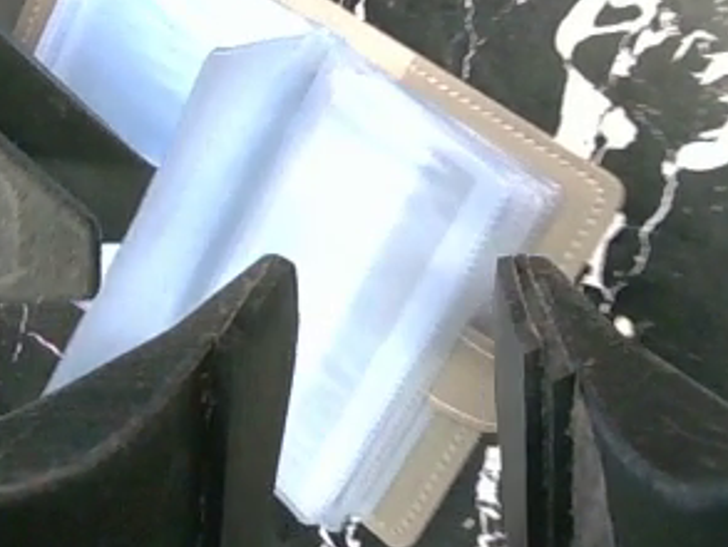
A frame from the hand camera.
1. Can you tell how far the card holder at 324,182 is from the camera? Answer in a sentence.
The card holder at 324,182 sits about 22.6 cm away.
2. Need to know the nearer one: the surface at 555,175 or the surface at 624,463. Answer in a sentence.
The surface at 624,463 is closest.
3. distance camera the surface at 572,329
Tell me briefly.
Maybe 10.8 cm.
